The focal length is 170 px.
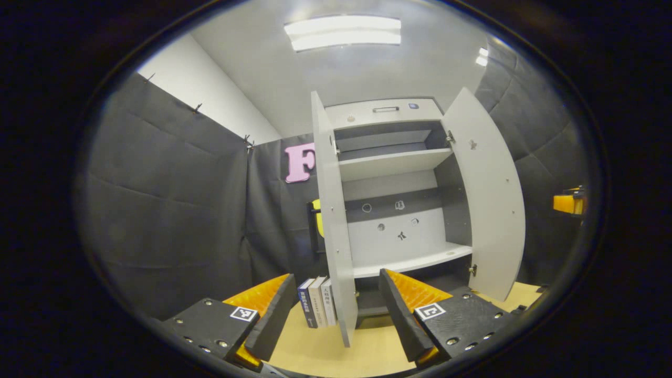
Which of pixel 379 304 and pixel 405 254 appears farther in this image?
pixel 405 254

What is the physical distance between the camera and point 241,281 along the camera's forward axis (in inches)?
32.79

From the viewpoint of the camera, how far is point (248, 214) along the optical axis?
38.05 inches

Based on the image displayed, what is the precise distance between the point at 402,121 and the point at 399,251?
2.168 feet

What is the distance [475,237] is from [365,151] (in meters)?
0.674

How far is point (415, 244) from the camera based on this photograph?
71.4 cm

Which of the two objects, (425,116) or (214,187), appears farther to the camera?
(214,187)

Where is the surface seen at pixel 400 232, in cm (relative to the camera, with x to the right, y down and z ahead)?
(31.1, 22.3, 73.2)

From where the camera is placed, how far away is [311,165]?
1.020 metres

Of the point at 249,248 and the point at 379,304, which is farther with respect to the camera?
the point at 249,248

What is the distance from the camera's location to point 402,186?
2.540 feet

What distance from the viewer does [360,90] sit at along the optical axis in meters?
1.847

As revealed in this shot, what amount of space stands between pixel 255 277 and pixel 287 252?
0.337m

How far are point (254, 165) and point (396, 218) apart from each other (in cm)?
95.9

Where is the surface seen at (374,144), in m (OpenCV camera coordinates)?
(0.192, -0.263, 0.786)

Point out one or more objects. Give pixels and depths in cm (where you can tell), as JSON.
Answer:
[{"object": "light wood-grain tabletop", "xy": [315, 352]}, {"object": "small dark handle", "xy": [386, 109], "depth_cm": 60.2}, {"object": "shoe cabinet", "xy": [391, 173]}]

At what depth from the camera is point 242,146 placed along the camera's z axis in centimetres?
111.7

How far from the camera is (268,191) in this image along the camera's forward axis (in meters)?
1.002
